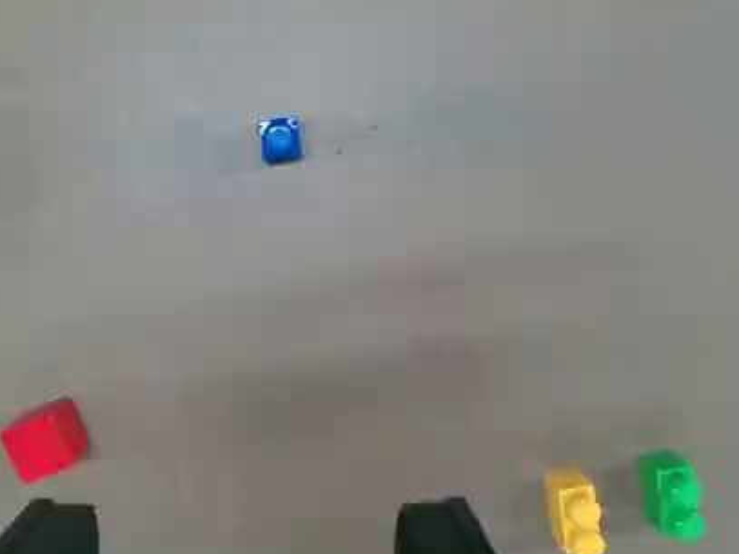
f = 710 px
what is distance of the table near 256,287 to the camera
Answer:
The depth is 59.7 cm.
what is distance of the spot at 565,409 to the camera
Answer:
The depth is 64.1 cm.
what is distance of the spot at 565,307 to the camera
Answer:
The depth is 62.7 cm.
